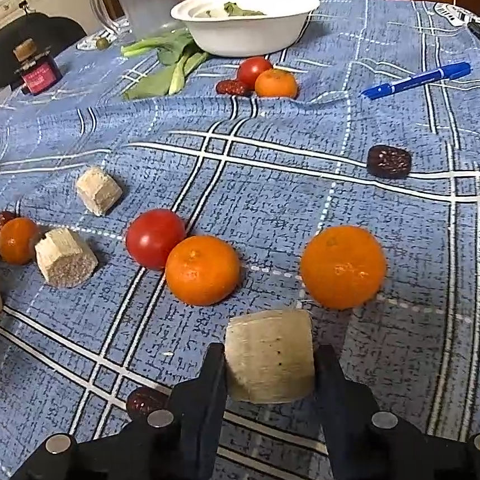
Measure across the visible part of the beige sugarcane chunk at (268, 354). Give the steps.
Real span ≈ 3.1 cm
Edges: (266, 310), (272, 402)
Span in the image = √((272 − 266)² + (402 − 310)²) = 92 px
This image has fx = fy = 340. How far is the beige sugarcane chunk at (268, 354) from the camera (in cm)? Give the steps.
Distance = focal length × real span ÷ span in the image = 340 × 3.1 ÷ 92 = 11.5 cm
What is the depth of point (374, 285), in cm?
13.0
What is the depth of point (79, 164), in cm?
24.6
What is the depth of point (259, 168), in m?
0.21
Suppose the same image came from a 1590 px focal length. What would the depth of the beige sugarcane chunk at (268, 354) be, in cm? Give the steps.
Distance = focal length × real span ÷ span in the image = 1590 × 3.1 ÷ 92 = 53.6 cm
